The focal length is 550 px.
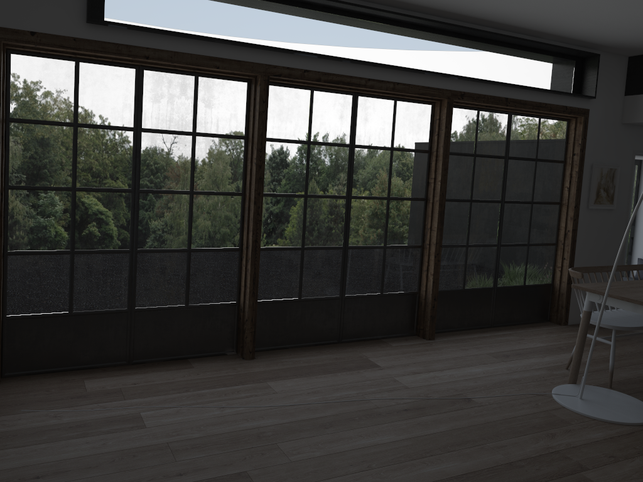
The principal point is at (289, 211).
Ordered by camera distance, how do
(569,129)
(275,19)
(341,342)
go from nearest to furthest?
(275,19) → (341,342) → (569,129)

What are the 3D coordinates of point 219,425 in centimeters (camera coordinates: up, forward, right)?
(-123, 319, -40)

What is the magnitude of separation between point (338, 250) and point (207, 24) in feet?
6.85

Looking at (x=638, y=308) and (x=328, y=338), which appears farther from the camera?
(x=328, y=338)

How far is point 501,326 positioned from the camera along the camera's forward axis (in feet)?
18.4

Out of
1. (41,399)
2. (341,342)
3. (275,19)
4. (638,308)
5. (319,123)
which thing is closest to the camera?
(41,399)

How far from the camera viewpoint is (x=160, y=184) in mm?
4013

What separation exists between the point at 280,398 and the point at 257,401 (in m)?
0.16

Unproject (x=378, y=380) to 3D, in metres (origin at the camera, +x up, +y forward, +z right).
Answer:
(-1.22, 4.01, 0.65)

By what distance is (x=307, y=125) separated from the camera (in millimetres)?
4472

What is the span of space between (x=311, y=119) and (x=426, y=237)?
1565 mm

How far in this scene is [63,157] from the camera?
3.72 meters

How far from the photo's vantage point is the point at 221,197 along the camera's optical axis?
4.22 m

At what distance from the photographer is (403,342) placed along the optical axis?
494 cm

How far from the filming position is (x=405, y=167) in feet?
16.2

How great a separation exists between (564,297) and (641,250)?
2.03 metres

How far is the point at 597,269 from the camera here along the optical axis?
4649 mm

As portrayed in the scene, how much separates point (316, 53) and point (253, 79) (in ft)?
1.96

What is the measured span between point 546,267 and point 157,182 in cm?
417

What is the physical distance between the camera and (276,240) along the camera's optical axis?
4454 millimetres

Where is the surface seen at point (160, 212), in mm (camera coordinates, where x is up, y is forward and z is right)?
(-8, 4033, -938)

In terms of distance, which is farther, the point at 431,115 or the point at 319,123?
the point at 431,115

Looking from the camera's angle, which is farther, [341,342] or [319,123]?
[341,342]
